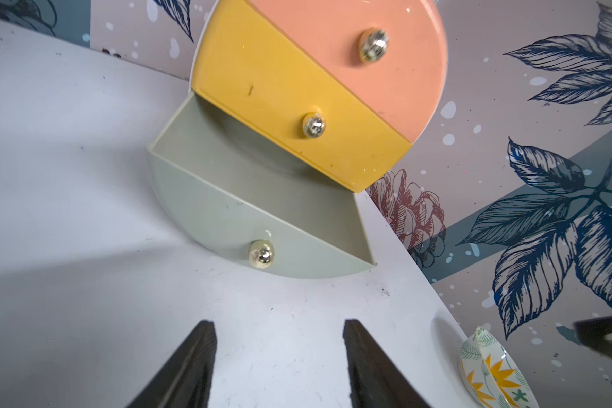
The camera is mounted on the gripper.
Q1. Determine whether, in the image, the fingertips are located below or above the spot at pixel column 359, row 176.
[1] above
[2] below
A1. 2

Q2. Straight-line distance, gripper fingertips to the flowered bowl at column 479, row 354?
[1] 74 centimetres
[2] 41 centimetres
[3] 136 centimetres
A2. 2

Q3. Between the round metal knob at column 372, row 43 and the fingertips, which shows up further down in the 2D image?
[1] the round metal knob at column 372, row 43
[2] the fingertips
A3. 2

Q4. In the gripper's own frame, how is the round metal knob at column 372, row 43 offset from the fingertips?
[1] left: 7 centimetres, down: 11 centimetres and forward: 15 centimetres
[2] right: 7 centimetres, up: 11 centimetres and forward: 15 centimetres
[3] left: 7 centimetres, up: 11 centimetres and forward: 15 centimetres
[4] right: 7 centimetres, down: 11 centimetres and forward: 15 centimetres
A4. 2

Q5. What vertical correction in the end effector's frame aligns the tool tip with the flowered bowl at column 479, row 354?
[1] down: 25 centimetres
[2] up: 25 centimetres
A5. 1

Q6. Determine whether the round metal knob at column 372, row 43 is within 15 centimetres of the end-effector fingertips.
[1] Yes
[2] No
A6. 2

